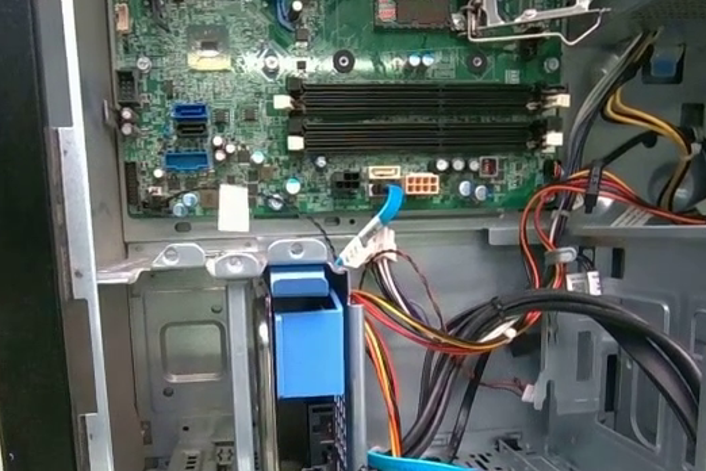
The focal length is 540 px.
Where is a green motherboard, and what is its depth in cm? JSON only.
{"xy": [311, 88], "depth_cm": 28.4}
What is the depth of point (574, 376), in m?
0.284
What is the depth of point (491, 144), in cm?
30.1
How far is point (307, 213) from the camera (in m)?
0.299
